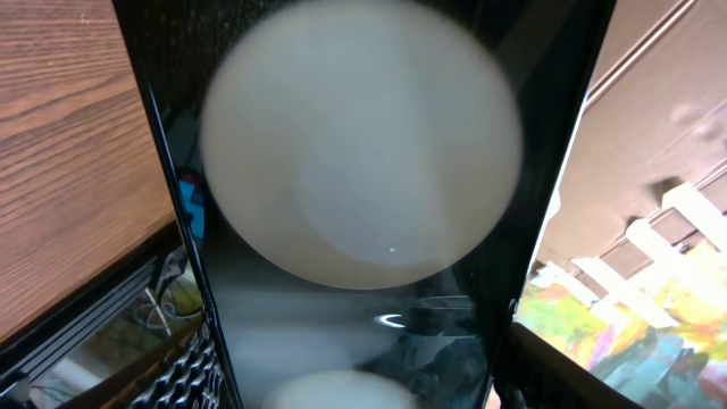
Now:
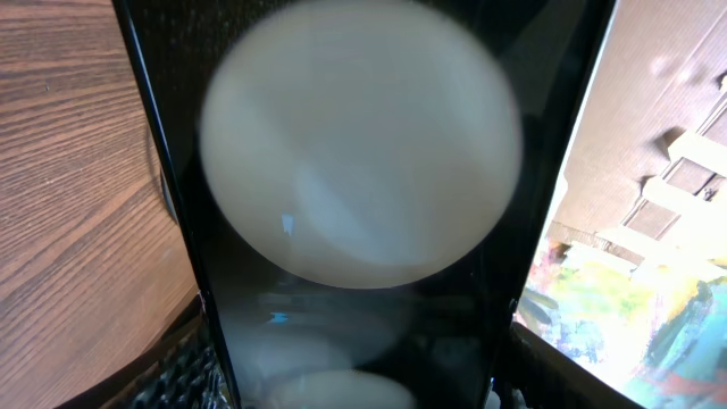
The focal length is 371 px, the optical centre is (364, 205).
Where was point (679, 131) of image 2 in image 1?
[679, 181]
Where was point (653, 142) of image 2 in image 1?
[651, 186]
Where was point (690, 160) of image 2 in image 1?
[678, 212]
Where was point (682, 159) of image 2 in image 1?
[671, 209]
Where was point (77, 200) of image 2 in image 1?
[105, 58]
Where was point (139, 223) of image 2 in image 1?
hidden
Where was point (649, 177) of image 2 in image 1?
[636, 218]
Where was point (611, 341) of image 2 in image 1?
hidden
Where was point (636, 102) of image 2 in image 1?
[648, 143]
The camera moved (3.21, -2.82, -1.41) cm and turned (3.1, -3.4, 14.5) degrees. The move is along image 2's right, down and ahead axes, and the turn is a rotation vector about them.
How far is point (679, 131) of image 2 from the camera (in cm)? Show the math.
Match in image 1: (679, 181)
Lens distortion: small
With the camera's turn undone = (679, 181) rotated by (-3.1, 3.4, -14.5) degrees = (701, 116)
Disparity in x = 701 − 679 = 22 px
Pixels from centre = 701 − 364 = 337 px
Depth = (focal length × move right − pixels from centre × move ahead) / disparity = (371 × 3.21 − 337 × (-1.41)) / 22 = (1190.91 − (-475.17)) / 22 = 1666.08 / 22 = 75.7 cm
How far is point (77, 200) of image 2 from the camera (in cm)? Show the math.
Match in image 1: (105, 58)
Lens distortion: small
With the camera's turn undone = (105, 58) rotated by (-3.1, 3.4, -14.5) degrees = (116, 148)
Disparity in y = 148 − 200 = -52 px
Pixels from centre = 148 − 205 = -57 px
Depth = (focal length × move down − pixels from centre × move ahead) / disparity = (371 × (-2.82) − (-57) × (-1.41)) / (-52) = (-1046.22 − 80.37) / (-52) = -1126.59 / (-52) = 21.7 cm
